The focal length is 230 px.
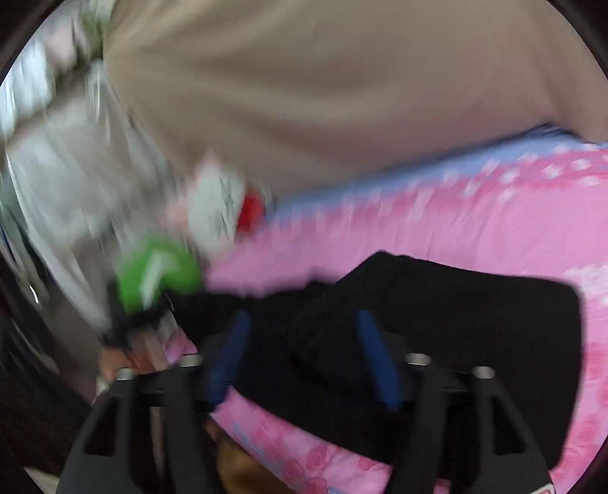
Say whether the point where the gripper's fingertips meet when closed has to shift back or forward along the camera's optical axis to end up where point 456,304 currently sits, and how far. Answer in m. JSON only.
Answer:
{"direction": "forward", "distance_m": 0.050}

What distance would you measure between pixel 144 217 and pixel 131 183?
169 mm

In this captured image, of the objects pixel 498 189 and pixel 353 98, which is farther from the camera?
pixel 353 98

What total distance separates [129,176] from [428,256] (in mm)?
1090

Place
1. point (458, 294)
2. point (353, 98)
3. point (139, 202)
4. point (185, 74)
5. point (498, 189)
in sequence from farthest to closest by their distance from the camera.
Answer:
point (139, 202) → point (185, 74) → point (353, 98) → point (498, 189) → point (458, 294)

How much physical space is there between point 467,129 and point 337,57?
0.305 metres

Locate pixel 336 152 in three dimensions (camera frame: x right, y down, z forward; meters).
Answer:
(0.081, -0.253, 0.542)

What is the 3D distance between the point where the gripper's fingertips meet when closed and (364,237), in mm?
320

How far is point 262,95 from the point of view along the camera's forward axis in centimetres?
45.2

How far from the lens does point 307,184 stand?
0.706 m

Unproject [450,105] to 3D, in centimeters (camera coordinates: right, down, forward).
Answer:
(28.3, -28.9, 31.7)

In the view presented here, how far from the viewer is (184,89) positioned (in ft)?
1.634

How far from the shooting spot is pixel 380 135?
440 millimetres

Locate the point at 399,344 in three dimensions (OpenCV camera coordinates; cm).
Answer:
(3.8, 3.6, 8.3)

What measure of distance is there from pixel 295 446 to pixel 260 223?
70.3 cm

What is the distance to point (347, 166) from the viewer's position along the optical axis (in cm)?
58.4

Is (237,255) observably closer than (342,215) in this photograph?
No

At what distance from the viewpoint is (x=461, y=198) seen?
1.125 ft

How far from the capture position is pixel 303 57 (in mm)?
341

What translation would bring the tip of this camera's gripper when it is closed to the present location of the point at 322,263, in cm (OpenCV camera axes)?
(3.2, -1.9, 30.3)

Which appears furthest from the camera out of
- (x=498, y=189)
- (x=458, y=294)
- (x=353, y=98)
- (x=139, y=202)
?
(x=139, y=202)

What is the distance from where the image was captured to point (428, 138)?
41.0 centimetres

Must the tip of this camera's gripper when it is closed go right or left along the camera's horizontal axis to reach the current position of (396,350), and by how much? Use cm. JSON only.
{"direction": "right", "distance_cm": 3.4}

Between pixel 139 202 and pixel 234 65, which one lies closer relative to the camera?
pixel 234 65

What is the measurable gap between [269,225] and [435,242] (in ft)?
1.746

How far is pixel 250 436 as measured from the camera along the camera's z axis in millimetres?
219

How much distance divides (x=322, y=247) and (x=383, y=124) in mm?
293
